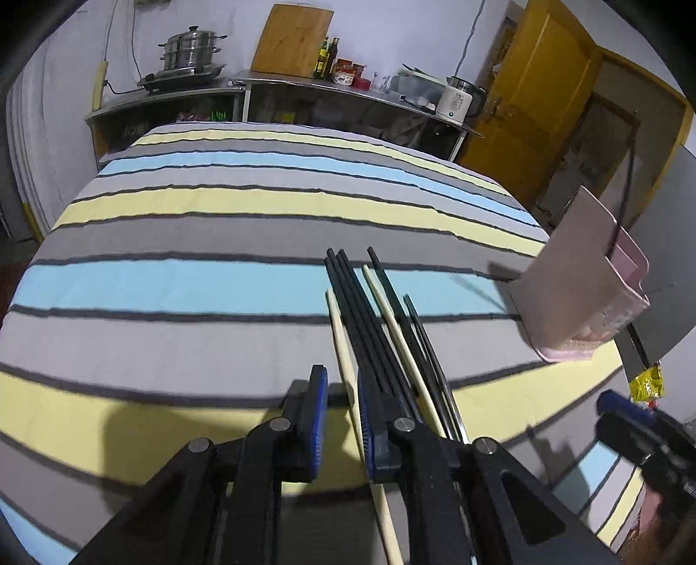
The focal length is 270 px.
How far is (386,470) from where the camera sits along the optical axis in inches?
2.58

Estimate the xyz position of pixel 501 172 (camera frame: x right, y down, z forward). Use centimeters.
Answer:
(101.0, -84.3, 135.1)

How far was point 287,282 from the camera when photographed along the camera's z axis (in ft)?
0.586

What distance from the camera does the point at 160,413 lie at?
10.6cm

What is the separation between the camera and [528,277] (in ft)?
0.743

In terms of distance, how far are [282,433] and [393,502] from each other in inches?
3.29

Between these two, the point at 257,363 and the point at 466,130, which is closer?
the point at 257,363

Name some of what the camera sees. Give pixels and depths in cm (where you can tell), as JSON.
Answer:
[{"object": "yellow door", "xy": [535, 100]}, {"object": "steel counter", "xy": [306, 80]}, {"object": "striped tablecloth", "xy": [195, 282], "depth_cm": 15.8}]

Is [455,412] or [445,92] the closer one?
[455,412]

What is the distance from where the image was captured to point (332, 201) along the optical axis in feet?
0.830

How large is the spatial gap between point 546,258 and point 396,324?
0.565ft

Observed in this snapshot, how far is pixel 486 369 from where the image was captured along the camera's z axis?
17.3 cm

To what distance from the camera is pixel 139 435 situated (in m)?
0.095

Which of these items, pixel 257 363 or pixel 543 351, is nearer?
pixel 257 363

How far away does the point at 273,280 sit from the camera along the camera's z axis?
0.579 feet

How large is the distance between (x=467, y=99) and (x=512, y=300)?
3.939 ft

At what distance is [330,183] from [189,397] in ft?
0.827

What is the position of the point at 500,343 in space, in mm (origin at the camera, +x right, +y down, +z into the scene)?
(129, 33, 193)
